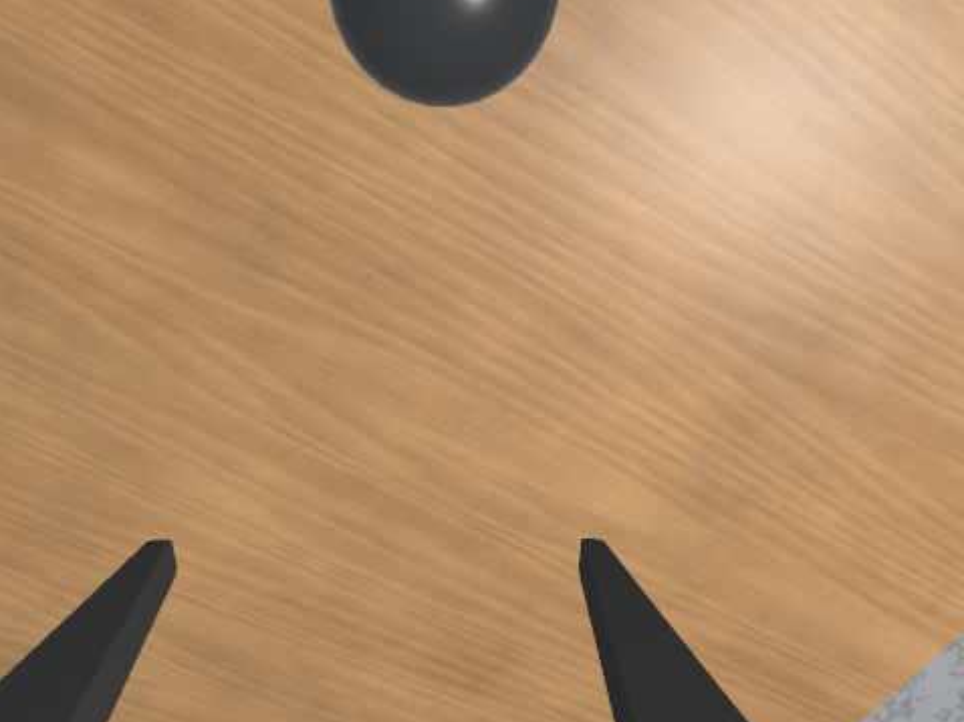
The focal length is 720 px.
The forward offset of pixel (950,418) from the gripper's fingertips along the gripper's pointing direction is 9.9 cm.
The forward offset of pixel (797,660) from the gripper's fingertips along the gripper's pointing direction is 9.7 cm.
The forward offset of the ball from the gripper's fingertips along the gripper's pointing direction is 5.3 cm.
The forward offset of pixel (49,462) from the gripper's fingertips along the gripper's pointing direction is 9.6 cm.
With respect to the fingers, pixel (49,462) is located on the left.
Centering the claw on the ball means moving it 1.1 cm right and 7.5 cm up.
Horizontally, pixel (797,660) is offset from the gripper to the right.
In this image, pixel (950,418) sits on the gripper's right.
